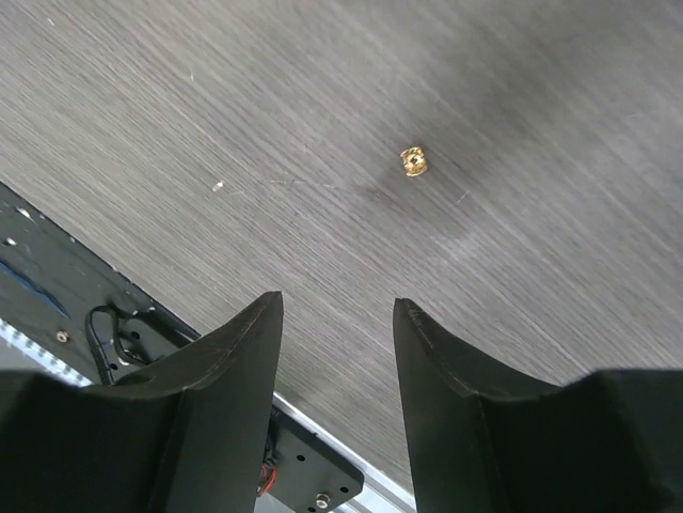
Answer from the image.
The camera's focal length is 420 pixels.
Is the distance from the camera to the point at (390, 62) greater than the distance to the point at (276, 244)? No.
What is the direct line distance between the point at (390, 62) and the point at (252, 485)? Answer in a sentence. The estimated distance from the point at (252, 485) to the point at (390, 62) is 165 millimetres.
i need the depth for the point at (326, 317)
Answer in a sentence. From the lens, the point at (326, 317) is about 244 millimetres away.
I want the depth gap: how far behind the point at (252, 485) is the point at (255, 219)? Answer in a sentence. The depth gap between the point at (252, 485) and the farther point at (255, 219) is 119 millimetres.
What's the depth of the point at (390, 261) in this frame? Answer in a sentence. In camera coordinates, the point at (390, 261) has a depth of 220 millimetres.
Estimate how far from the lens the point at (68, 62) is. Answer in a sentence. Looking through the camera, the point at (68, 62) is about 209 millimetres away.
In three-dimensional space, how far apart are the point at (390, 261) and the point at (276, 244)? Answer in a sentence. The vector from the point at (390, 261) to the point at (276, 244) has a length of 62 millimetres.
